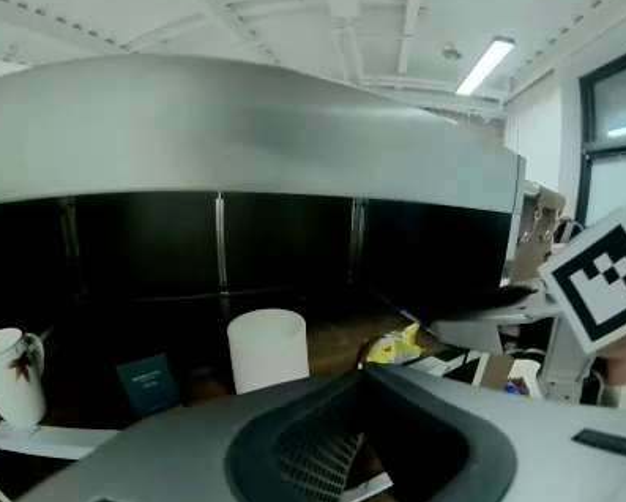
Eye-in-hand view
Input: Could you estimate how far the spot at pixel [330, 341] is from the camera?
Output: 376 millimeters
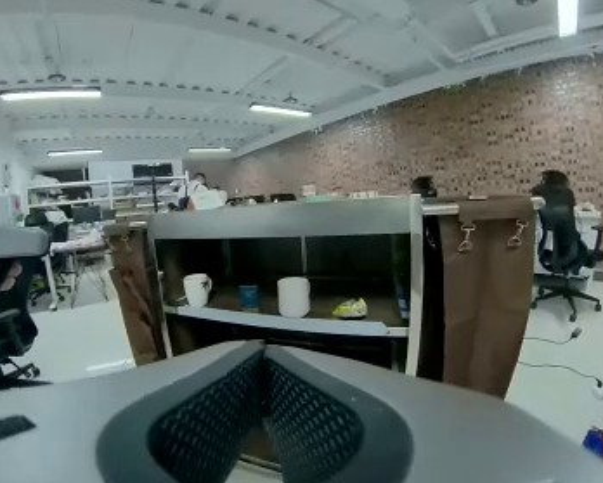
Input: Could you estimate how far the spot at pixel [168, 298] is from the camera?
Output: 798 millimeters
